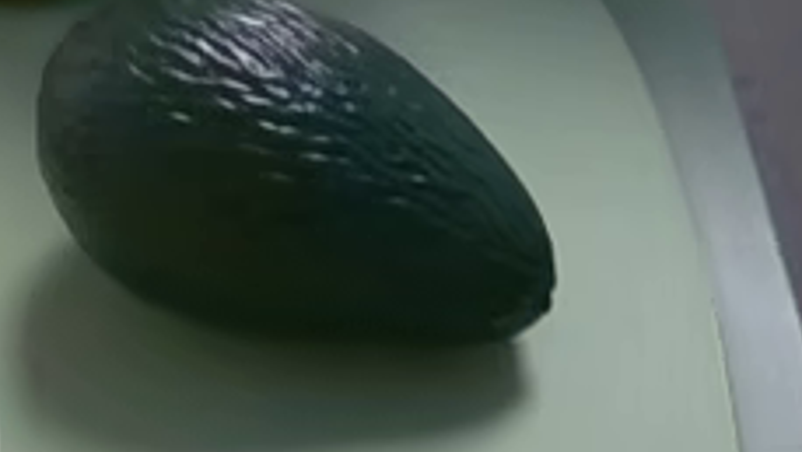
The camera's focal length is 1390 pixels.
- Estimate the avocado at column 253, row 166's real width, not how big it looks in the image.
- 55 mm.
- What depth does the camera see the avocado at column 253, row 166 at?
- 224 mm.
- how long is the thing, the avocado at column 253, row 166
- 94 mm.
